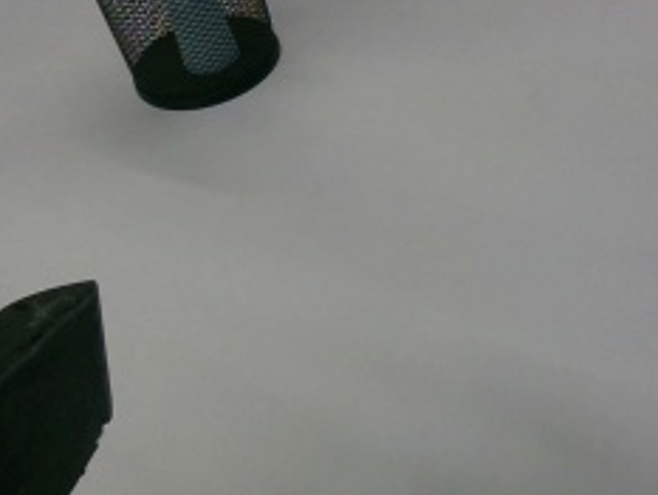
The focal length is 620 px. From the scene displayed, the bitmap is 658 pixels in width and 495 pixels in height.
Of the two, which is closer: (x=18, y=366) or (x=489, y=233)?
(x=18, y=366)

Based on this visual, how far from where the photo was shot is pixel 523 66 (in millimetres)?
294

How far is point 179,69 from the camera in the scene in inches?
12.05

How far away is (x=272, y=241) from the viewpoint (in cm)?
24.8

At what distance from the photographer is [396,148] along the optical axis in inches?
10.68

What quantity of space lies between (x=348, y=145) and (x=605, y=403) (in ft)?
0.507

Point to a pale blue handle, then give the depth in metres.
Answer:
[190, 12], 0.287 metres

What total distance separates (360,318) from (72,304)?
14.6cm

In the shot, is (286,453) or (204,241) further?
(204,241)

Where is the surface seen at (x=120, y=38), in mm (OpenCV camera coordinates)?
(-103, -103, 308)

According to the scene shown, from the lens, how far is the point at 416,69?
0.308m

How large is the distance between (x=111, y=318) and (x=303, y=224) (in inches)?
3.27

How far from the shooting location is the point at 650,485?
16.1 cm

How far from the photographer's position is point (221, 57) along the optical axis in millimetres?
307

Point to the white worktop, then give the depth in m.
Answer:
[537, 182], 0.243 m

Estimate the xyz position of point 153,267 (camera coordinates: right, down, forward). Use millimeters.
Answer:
(-71, 8, 251)

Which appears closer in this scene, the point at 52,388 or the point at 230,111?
the point at 52,388

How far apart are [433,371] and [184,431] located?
3.27 inches

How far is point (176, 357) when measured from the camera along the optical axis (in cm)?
21.9
